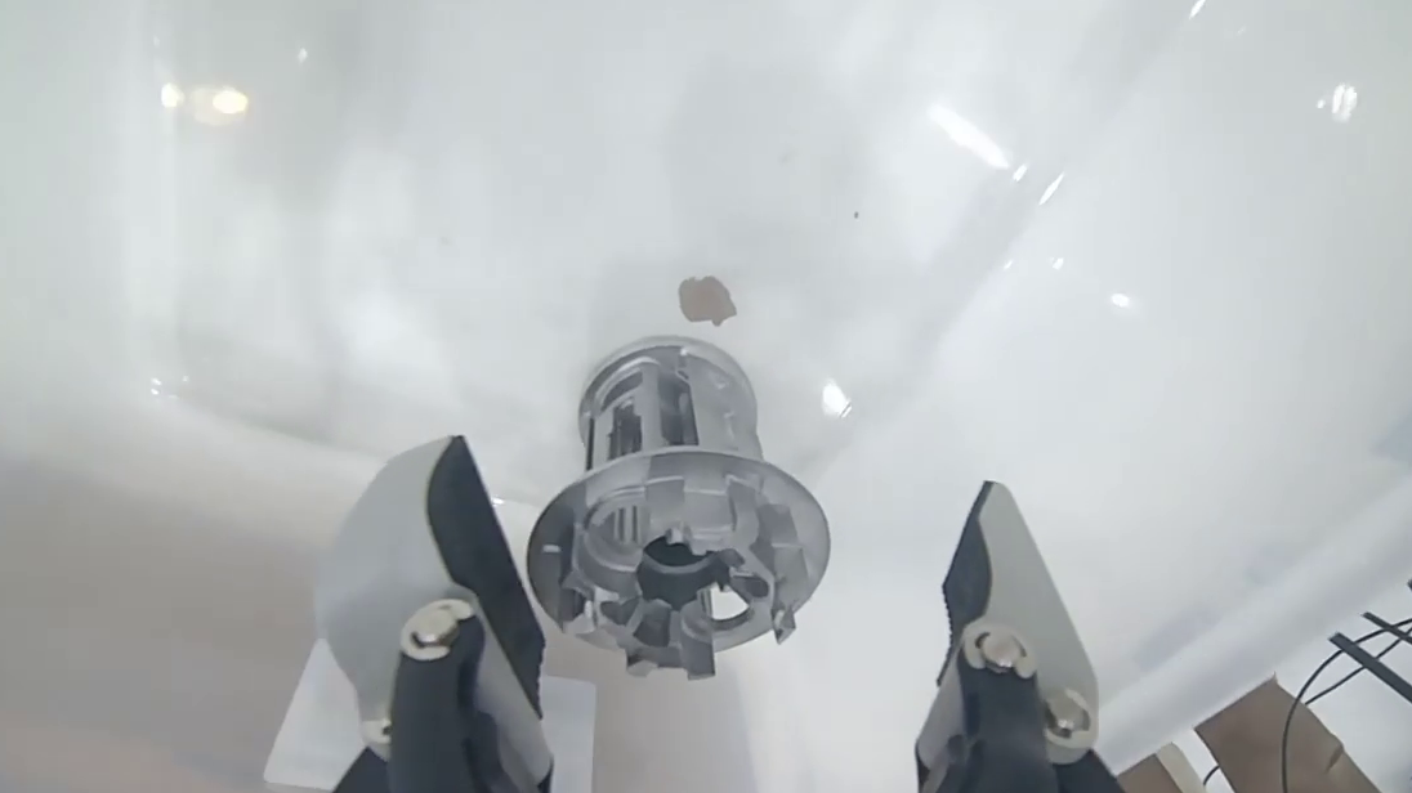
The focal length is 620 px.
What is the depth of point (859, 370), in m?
0.167
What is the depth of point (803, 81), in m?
0.120
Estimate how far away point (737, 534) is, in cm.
12.1
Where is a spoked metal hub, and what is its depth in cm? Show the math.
Position in the image: (682, 547)
Edge pixels: (583, 476), (825, 563)
Size in pixels = sqrt((825 - 583)**2 + (563 - 476)**2) = 257 px
Actual size ~ 5.2 cm
Depth = focal length * actual size / size in pixels = 620 * 5.2 / 257 = 12.5 cm
